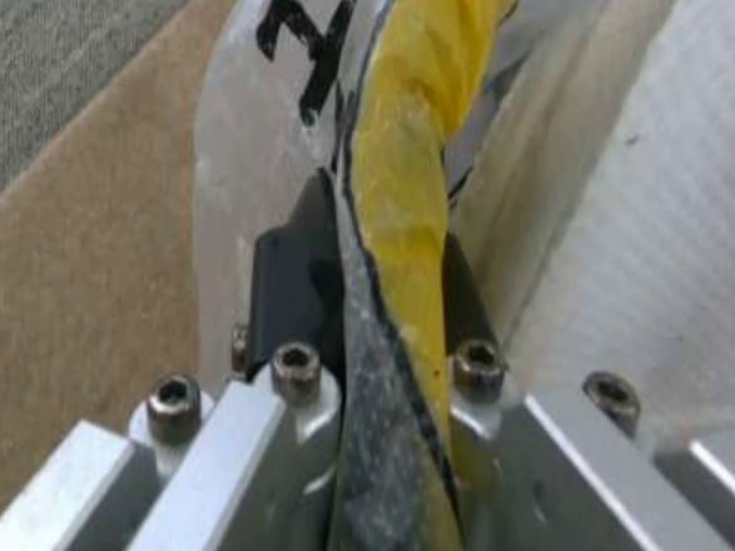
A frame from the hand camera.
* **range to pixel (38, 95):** 46.7 centimeters
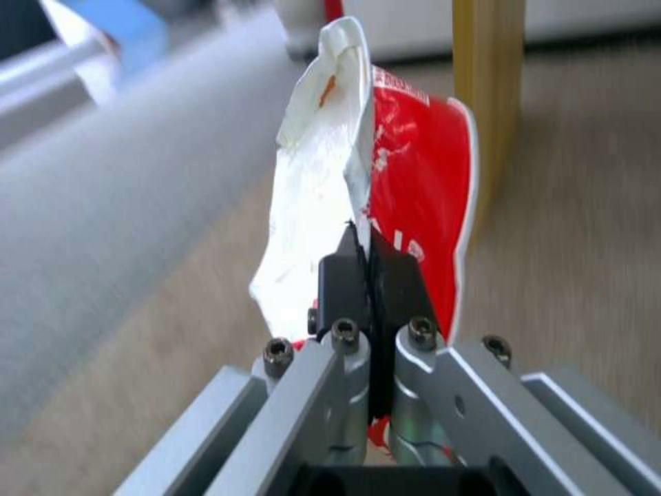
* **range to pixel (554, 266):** 45.0 centimeters
